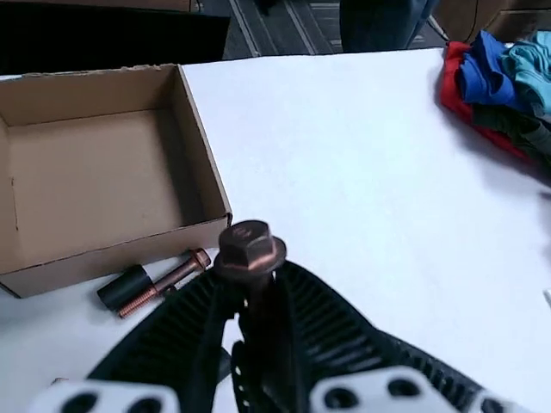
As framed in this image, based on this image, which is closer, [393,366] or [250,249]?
[393,366]

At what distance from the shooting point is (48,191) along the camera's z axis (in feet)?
1.07

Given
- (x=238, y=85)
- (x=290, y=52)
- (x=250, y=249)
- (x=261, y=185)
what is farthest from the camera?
(x=290, y=52)

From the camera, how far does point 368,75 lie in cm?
47.8

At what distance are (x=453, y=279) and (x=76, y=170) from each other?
351mm

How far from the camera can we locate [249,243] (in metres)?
0.12

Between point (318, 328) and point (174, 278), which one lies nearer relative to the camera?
point (318, 328)

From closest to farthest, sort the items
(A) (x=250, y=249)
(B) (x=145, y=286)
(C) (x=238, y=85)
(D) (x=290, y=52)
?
1. (A) (x=250, y=249)
2. (B) (x=145, y=286)
3. (C) (x=238, y=85)
4. (D) (x=290, y=52)

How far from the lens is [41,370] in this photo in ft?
0.85

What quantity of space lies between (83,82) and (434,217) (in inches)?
13.68

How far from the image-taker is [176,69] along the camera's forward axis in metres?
0.36

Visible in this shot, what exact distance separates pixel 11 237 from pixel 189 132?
16.3cm

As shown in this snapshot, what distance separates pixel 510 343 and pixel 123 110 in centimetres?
40.8

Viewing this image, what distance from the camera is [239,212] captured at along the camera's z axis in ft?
1.15

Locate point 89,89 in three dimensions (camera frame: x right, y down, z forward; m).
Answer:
(-0.163, -0.101, 0.341)

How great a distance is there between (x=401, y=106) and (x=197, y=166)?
25.9cm

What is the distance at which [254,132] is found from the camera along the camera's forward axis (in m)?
0.40

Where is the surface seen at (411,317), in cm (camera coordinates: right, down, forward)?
(11.4, 9.5, 33.0)

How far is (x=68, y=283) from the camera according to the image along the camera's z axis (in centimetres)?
28.7

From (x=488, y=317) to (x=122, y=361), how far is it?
34.6 cm

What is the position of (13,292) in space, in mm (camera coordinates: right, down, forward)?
(-183, 61, 271)

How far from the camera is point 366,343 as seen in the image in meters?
0.09

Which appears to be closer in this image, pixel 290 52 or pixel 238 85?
pixel 238 85
